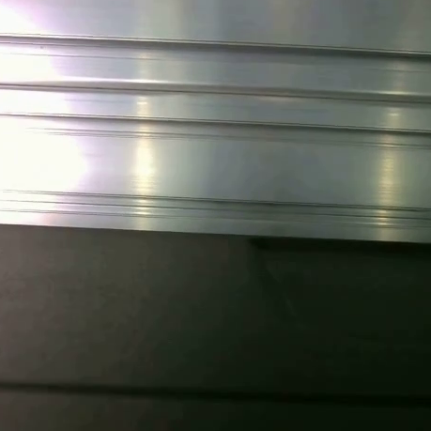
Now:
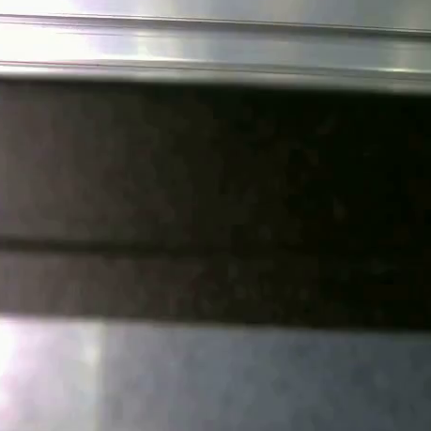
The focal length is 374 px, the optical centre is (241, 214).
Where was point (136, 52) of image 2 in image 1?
[137, 75]
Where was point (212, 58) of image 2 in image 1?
[215, 83]
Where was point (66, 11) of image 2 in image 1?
[60, 32]
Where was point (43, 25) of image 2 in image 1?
[36, 47]
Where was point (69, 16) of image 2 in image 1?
[64, 37]
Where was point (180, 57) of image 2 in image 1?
[182, 82]
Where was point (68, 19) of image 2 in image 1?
[62, 40]
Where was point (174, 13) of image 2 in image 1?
[175, 35]
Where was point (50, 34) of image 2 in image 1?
[43, 56]
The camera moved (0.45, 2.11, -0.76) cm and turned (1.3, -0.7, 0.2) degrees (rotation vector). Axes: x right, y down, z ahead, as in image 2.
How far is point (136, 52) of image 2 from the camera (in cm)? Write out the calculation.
Match in image 1: (137, 75)
Lens distortion: small
Without the rotation = (137, 75) rotated by (-1.3, 0.7, -0.2) degrees = (142, 85)
Shift in y = 85 - 52 = 33 px
Pixels from centre = 85 - 214 = -129 px
Depth = (focal length × move down - pixels from centre × move ahead) / shift = (374 × 2.11 - (-129) × (-0.76)) / 33 = (789.14 - 98.04) / 33 = 691.1 / 33 = 20.9 cm
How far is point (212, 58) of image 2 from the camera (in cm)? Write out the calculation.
Match in image 1: (215, 83)
Lens distortion: small
Without the rotation = (215, 83) rotated by (-1.3, 0.7, -0.2) degrees = (219, 93)
Shift in y = 93 - 58 = 35 px
Pixels from centre = 93 - 214 = -121 px
Depth = (focal length × move down - pixels from centre × move ahead) / shift = (374 × 2.11 - (-121) × (-0.76)) / 35 = (789.14 - 91.96) / 35 = 697.18 / 35 = 19.9 cm
